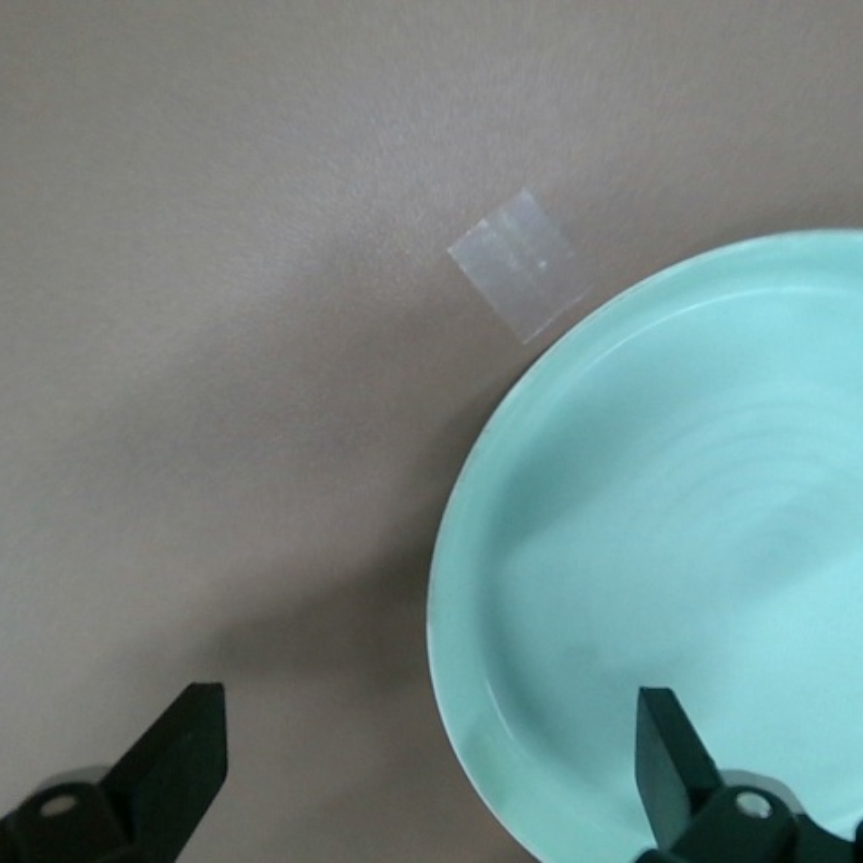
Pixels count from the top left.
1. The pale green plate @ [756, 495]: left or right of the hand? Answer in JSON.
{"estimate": "right"}
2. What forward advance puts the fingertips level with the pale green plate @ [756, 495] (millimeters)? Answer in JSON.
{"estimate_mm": 24}
